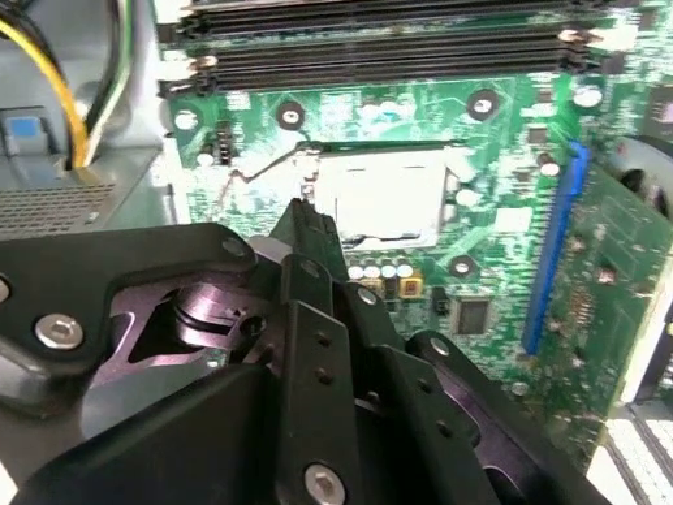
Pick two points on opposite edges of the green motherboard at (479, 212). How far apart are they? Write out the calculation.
True span ≈ 17.8 cm
Edge pixels: (186, 212), (659, 212)
Span in pixels = 659 - 186 = 473 px
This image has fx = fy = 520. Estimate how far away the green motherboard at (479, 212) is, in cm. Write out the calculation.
Depth = focal length * true span / span in pixels = 520 * 17.8 / 473 = 19.6 cm
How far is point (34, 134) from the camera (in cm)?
23.2
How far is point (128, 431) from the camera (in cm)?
6.7
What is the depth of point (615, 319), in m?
0.18
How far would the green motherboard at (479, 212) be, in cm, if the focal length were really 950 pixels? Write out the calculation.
Depth = focal length * true span / span in pixels = 950 * 17.8 / 473 = 35.8 cm
